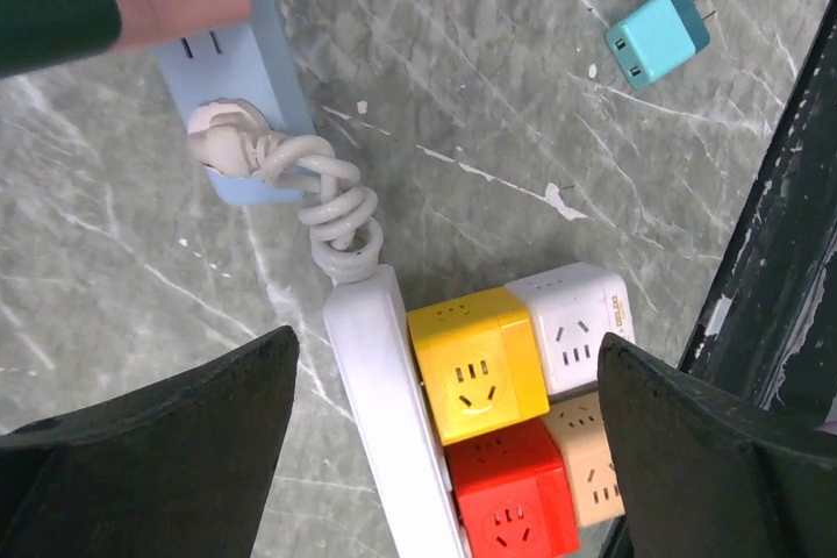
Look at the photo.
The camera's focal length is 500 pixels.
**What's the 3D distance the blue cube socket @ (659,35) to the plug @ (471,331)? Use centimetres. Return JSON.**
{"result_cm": 20.4}

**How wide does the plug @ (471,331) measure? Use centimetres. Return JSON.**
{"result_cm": 5.8}

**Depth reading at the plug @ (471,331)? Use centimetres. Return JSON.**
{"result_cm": 24.5}

